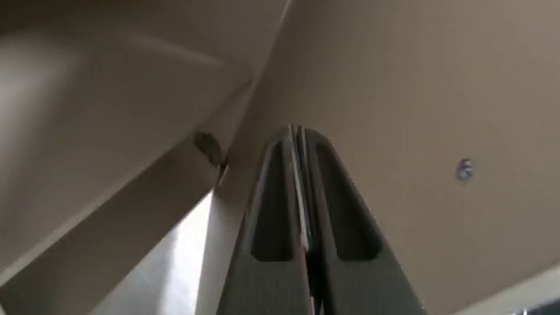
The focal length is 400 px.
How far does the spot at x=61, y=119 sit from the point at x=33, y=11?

about 198 mm

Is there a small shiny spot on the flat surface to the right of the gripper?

Yes, a small shiny spot is visible on that surface.

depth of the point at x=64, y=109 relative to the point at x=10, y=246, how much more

about 107 mm

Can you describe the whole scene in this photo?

A dark two-fingered gripper points into the view from the bottom, in front of plain brownish-beige flat surfaces that meet at angles. A bright whitish area shows through at the lower left, and a small shiny spot sits on the surface at the right. The picture is dim and somewhat blurry.

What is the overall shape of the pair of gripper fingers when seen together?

A tapering, pointed wedge

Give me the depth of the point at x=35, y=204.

about 348 mm

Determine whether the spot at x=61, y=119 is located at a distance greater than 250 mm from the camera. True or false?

true

